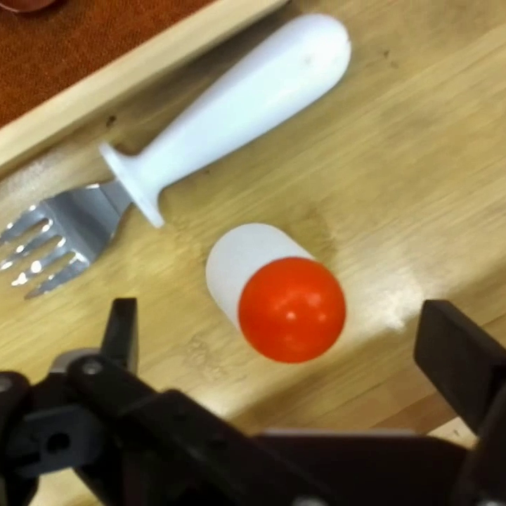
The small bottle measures 2.8 centimeters across.
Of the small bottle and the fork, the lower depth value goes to the small bottle.
